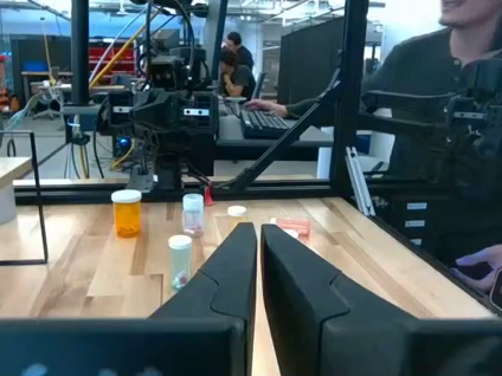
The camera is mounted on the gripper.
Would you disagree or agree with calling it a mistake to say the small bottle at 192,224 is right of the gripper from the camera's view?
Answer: Agree
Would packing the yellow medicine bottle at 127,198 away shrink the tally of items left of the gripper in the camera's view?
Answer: Yes
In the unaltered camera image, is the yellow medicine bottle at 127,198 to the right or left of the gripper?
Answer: Left
